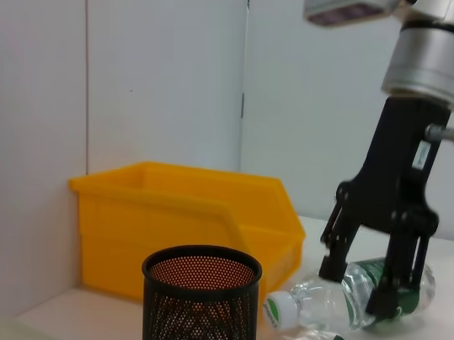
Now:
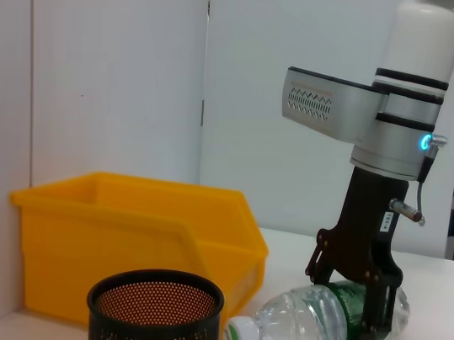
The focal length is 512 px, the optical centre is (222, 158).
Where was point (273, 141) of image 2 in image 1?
[311, 132]
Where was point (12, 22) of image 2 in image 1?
[69, 24]
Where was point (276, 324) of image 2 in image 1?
[312, 299]
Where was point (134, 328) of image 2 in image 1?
[183, 291]
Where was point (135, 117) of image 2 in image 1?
[178, 110]
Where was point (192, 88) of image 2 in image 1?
[232, 82]
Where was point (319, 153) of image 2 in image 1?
[357, 143]
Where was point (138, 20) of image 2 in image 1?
[181, 19]
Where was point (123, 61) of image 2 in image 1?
[167, 58]
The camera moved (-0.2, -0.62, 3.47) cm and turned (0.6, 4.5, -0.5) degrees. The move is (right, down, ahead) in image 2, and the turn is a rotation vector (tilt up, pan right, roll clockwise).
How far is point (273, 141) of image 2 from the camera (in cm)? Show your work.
Same point in image 1: (311, 132)
Lens distortion: small
With the camera's turn undone = (311, 132) rotated by (-0.6, -4.5, 0.5) degrees = (270, 138)
Shift in x = 270 − 273 = -3 px, too small to triangulate
Depth ≈ 81.8 cm
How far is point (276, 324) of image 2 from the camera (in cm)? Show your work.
Same point in image 1: (312, 299)
Lens distortion: small
With the camera's turn undone = (312, 299) rotated by (-0.6, -4.5, 0.5) degrees = (270, 304)
Shift in y = 304 − 324 = -20 px
Pixels from centre = 304 − 158 = 146 px
Depth = (focal length × move down − pixels from centre × move ahead) ÷ shift = (512 × (-0.62) − 146 × 3.47) ÷ (-20) = (-317.44 − 506.62) ÷ (-20) = -824.06 ÷ (-20) = 41.2 cm
